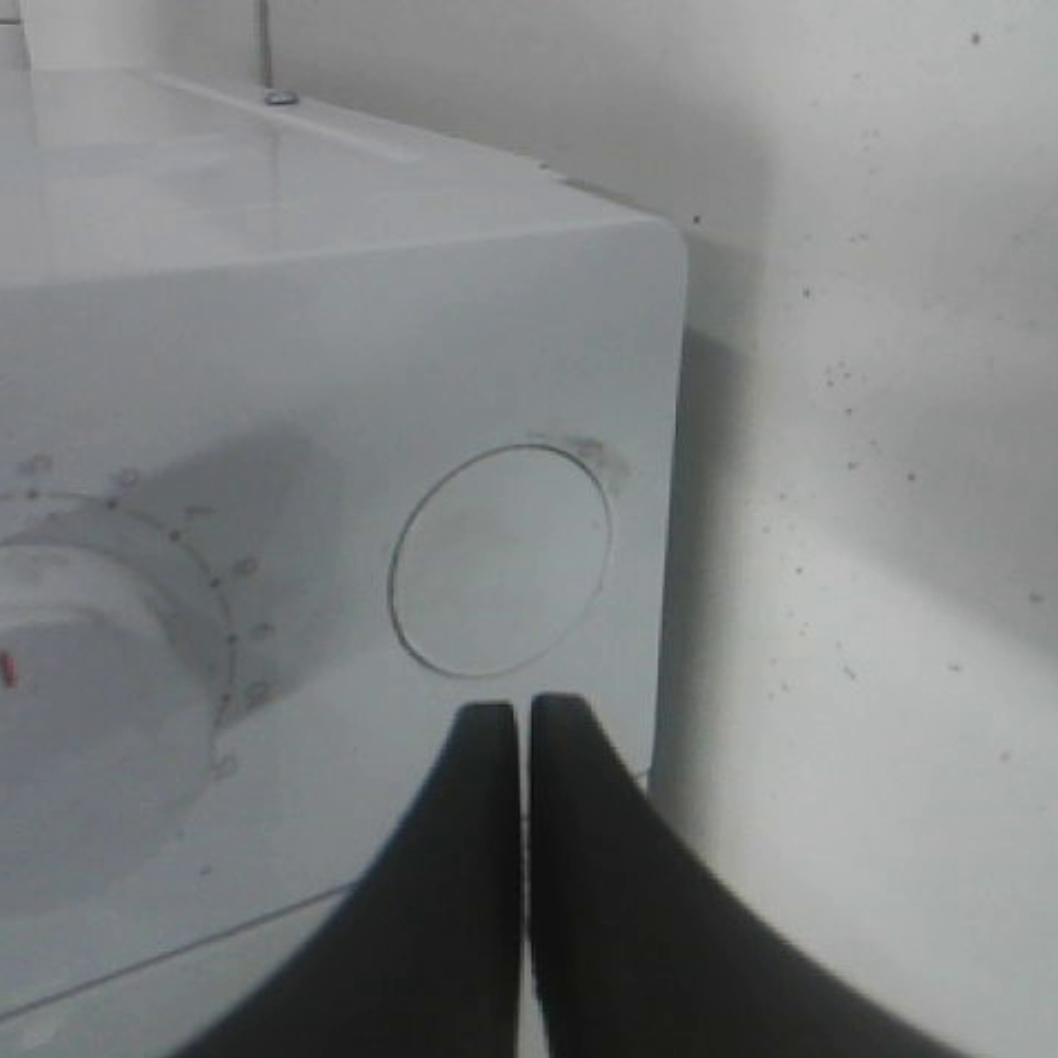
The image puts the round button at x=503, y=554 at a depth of 15.4 centimeters.
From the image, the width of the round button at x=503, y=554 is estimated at 3.5 centimeters.
